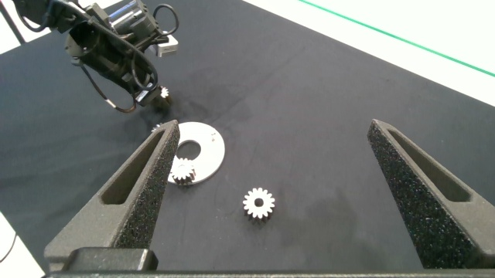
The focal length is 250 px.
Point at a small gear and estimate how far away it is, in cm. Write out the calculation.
Position in the image: (258, 201)
Edges: (245, 199), (273, 209)
Span in pixels = sqrt((273 - 245)**2 + (209 - 199)**2) = 30 px
True span ~ 4.8 cm
Distance = focal length * true span / span in pixels = 250 * 4.8 / 30 = 40.0 cm
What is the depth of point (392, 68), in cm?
63.4
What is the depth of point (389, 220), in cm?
42.1
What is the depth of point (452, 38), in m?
0.724
